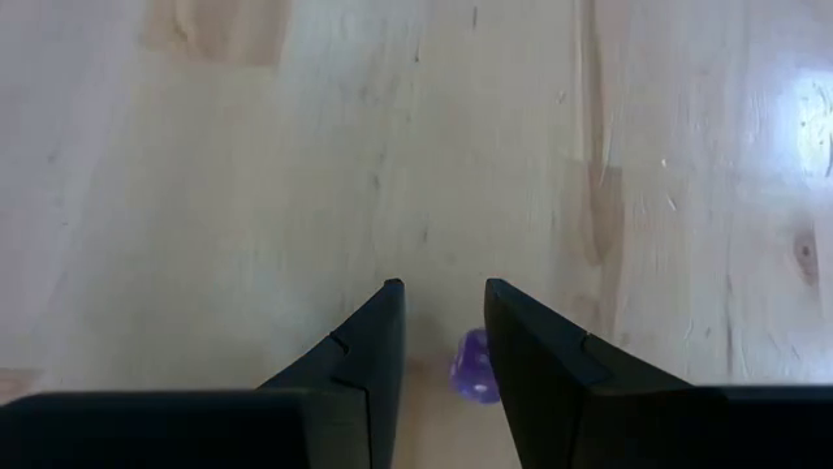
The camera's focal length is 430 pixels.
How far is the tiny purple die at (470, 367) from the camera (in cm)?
11.1
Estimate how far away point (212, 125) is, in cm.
12.6
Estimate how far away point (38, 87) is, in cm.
12.3
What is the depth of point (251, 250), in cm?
11.9
